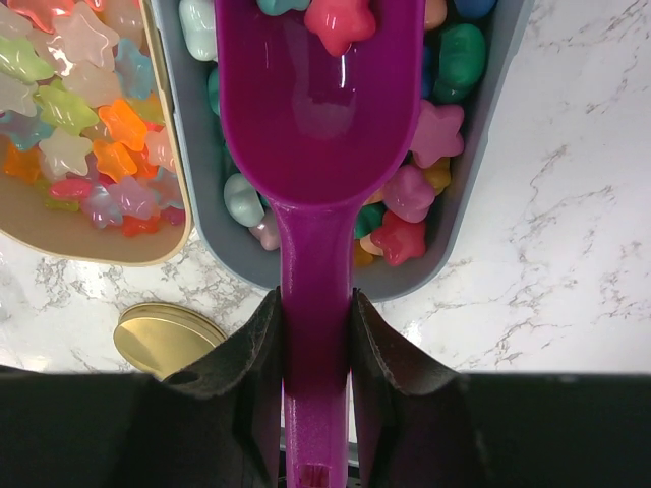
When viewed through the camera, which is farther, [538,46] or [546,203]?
[546,203]

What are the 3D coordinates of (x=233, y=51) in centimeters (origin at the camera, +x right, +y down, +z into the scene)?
(-2.5, -5.3, 10.8)

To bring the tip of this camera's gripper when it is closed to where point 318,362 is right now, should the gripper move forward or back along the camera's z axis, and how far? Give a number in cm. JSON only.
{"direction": "back", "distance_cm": 2.3}

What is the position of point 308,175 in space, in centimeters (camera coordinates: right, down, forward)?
(-0.4, -2.0, 11.3)

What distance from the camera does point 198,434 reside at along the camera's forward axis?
0.05 metres

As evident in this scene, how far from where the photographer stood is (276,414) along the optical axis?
10.1 centimetres

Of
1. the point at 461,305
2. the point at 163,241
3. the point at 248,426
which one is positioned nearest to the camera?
the point at 248,426

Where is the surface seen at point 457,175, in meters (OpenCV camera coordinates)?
(0.049, -0.026, 0.147)

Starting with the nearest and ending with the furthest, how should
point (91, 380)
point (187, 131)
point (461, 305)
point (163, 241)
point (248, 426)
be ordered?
1. point (91, 380)
2. point (248, 426)
3. point (187, 131)
4. point (163, 241)
5. point (461, 305)

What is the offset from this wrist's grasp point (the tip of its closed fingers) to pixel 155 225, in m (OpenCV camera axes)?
(-0.078, -0.030, 0.039)

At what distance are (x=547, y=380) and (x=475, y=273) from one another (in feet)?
0.64

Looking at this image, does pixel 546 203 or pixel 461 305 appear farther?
pixel 461 305

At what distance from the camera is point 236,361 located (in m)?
0.08

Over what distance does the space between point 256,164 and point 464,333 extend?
0.630 feet

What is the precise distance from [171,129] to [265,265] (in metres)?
0.08

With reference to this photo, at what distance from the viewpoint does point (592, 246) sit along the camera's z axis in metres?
0.20

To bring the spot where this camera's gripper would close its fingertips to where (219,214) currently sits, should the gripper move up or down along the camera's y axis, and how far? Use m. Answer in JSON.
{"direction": "up", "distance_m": 0.034}

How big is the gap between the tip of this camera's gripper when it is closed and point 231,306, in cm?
12.6

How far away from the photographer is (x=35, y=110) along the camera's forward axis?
0.521 feet

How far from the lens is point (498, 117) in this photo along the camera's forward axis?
0.16 m

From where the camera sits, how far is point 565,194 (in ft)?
0.59

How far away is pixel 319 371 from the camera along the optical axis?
0.415ft

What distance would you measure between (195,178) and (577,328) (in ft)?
0.76

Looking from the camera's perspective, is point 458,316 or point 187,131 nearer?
point 187,131

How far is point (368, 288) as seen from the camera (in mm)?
181

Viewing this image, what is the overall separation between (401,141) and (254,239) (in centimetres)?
10.2

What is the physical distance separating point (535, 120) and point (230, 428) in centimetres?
16.4
